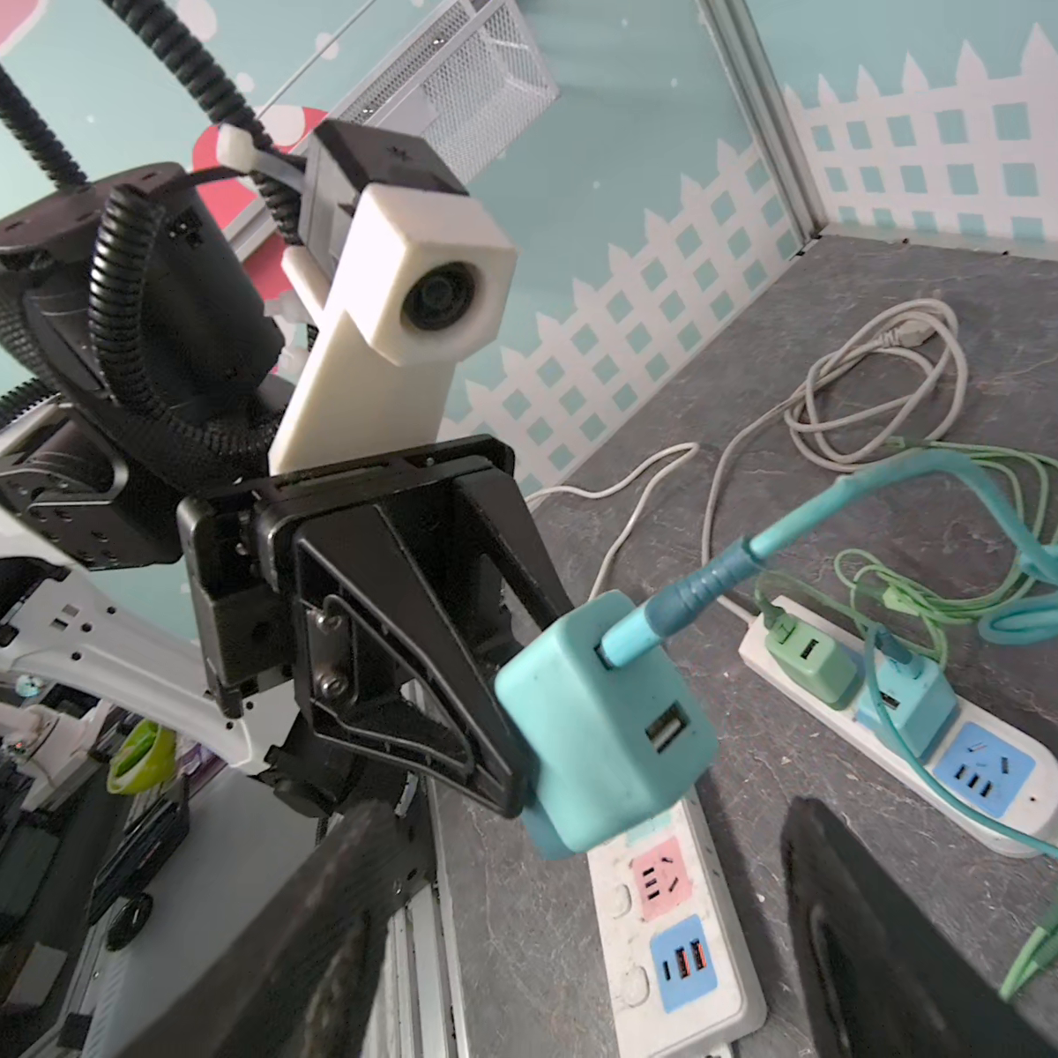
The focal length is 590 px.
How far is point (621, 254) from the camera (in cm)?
75.4
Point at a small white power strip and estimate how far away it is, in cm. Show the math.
Location: (677, 960)
Opposite edges: (604, 958), (736, 914)
Span in the image = √((736 − 604)² + (958 − 914)²) = 139 px
True span ≈ 8.2 cm
Depth = focal length × true span ÷ span in the image = 590 × 8.2 ÷ 139 = 34.8 cm
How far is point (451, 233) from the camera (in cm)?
12.9
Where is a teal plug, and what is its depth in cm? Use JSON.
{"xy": [618, 733], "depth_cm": 11.3}
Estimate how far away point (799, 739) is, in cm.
38.9
